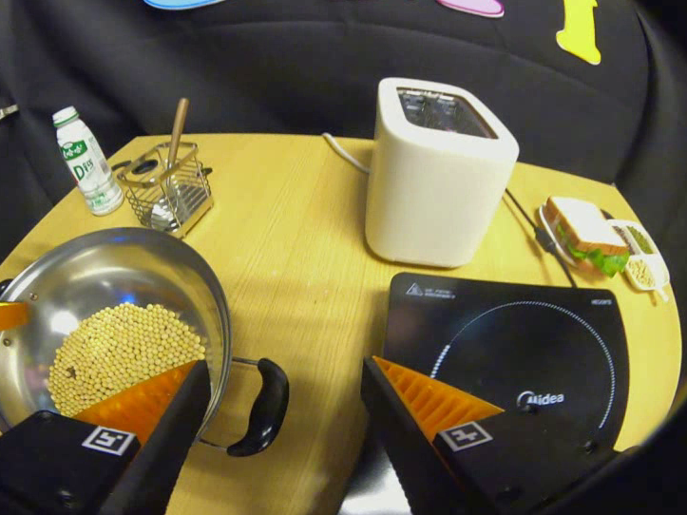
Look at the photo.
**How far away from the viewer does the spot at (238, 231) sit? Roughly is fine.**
around 39 cm

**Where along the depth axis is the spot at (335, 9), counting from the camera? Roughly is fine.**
around 42 cm

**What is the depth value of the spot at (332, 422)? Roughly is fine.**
around 23 cm

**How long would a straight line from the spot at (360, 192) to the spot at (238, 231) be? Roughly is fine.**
around 19 cm

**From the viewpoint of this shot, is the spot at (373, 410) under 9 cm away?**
no

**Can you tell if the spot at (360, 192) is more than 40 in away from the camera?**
no

